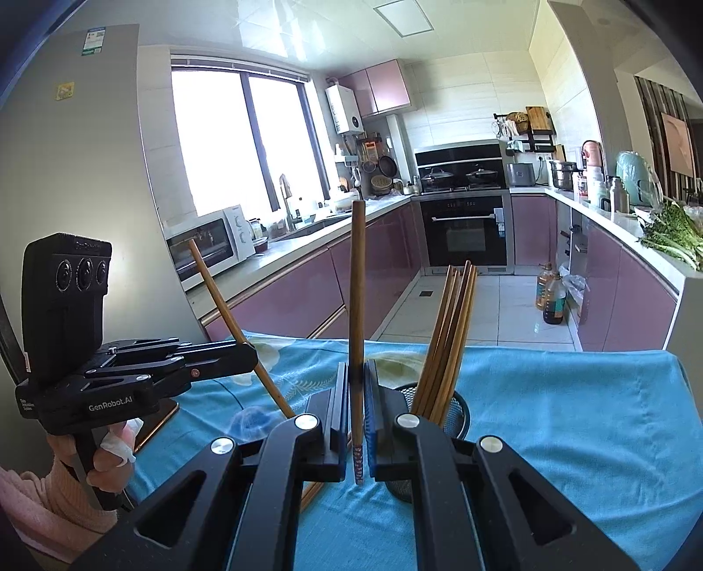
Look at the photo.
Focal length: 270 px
Pick the farther one: the surface at (x=374, y=109) or the surface at (x=291, y=290).

The surface at (x=374, y=109) is farther.

Pick the farther one: the surface at (x=276, y=218) or the surface at (x=473, y=160).

The surface at (x=473, y=160) is farther.

Pick the farther one: the surface at (x=565, y=266) or the surface at (x=407, y=188).

The surface at (x=407, y=188) is farther.

